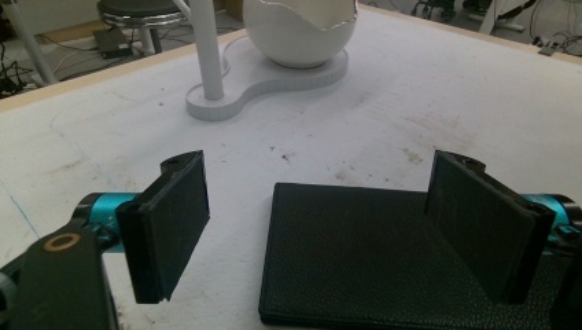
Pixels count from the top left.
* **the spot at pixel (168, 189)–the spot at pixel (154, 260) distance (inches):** 0.7
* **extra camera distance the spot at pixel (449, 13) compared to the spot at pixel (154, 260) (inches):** 101.1
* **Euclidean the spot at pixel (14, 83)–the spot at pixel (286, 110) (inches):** 73.9
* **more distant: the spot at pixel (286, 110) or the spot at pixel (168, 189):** spot at pixel (286, 110)
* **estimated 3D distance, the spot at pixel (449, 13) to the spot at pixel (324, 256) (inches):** 124.4
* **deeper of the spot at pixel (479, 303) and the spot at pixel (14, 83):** spot at pixel (14, 83)
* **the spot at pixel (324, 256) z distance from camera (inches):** 6.8
